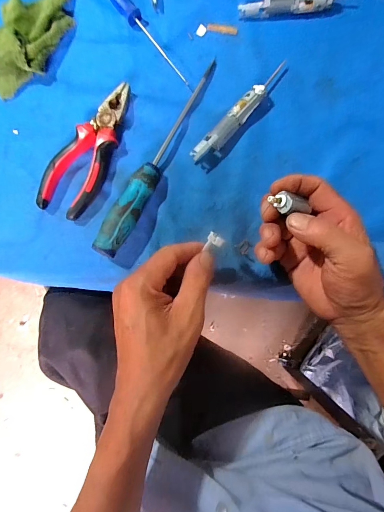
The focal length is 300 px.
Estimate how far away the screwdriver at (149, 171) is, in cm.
32.6
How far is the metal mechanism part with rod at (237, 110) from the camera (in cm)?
33.3
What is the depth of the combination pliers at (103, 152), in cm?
33.5
